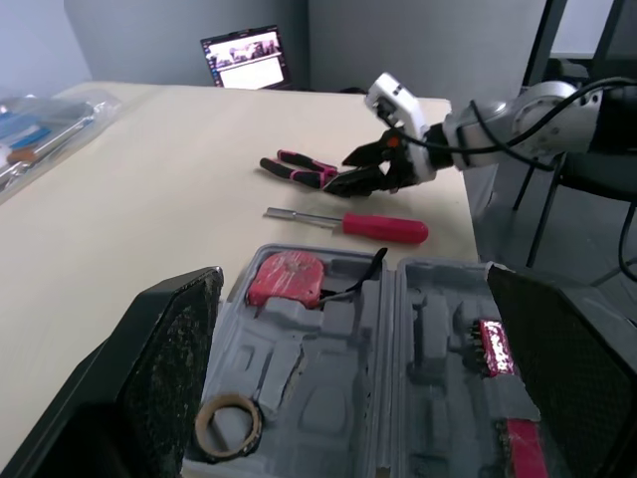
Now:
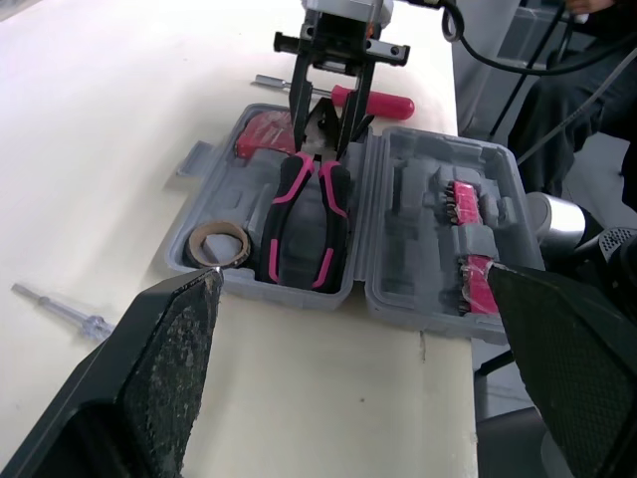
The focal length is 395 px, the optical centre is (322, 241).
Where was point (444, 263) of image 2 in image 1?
[480, 428]
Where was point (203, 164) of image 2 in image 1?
hidden
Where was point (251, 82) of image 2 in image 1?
[263, 214]
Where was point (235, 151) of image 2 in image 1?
[247, 302]
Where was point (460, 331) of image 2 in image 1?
out of view
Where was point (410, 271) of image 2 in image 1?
[441, 442]
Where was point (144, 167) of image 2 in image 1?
hidden
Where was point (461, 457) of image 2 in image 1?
out of view
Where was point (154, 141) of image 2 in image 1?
hidden
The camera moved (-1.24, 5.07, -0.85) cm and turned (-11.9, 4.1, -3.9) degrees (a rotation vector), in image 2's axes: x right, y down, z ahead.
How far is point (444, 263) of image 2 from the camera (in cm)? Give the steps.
Match in image 1: (480, 428)
Lens distortion: small
Corrected for the turn = (480, 428) rotated by (11.9, -4.1, 3.9) degrees = (429, 340)
Disparity in y = 340 - 263 = 77 px
Pixels from centre = 340 - 241 = 99 px
Depth = (focal length * move down - pixels from centre * move ahead) / disparity = (395 * 5.07 - 99 * (-0.85)) / 77 = (2002.65 - (-84.15)) / 77 = 2086.8 / 77 = 27.1 cm
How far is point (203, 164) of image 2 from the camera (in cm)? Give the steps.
Match in image 1: hidden, so can't triangulate
Depth ~ 30.2 cm
